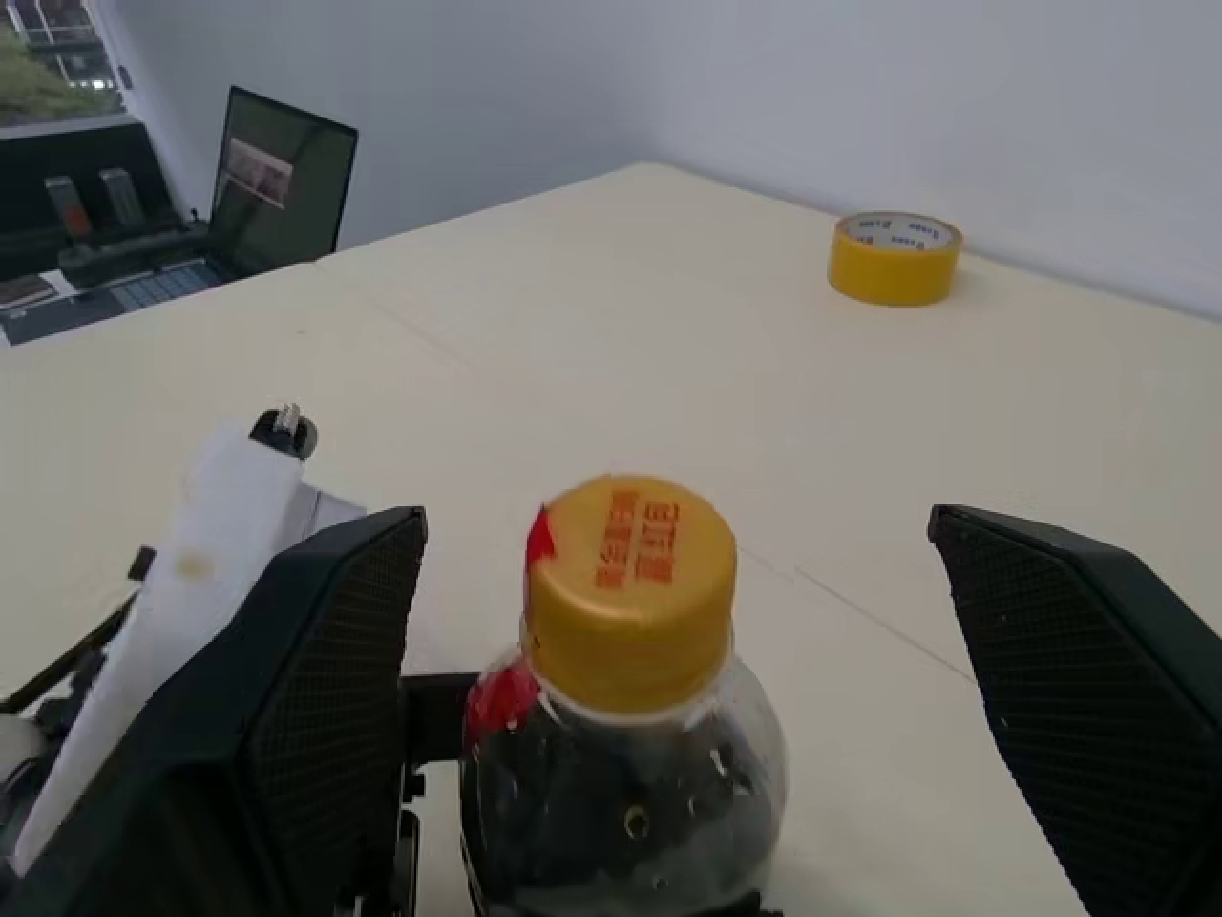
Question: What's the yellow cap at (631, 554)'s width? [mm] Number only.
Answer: 25

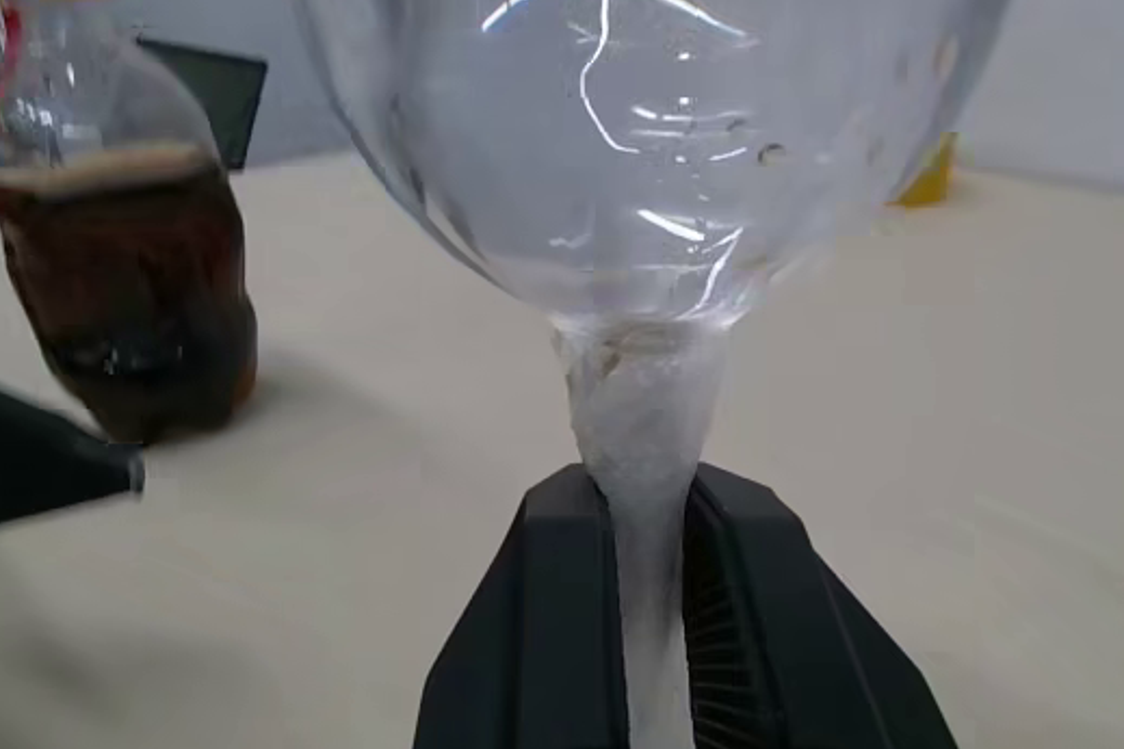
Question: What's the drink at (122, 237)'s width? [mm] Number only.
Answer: 68

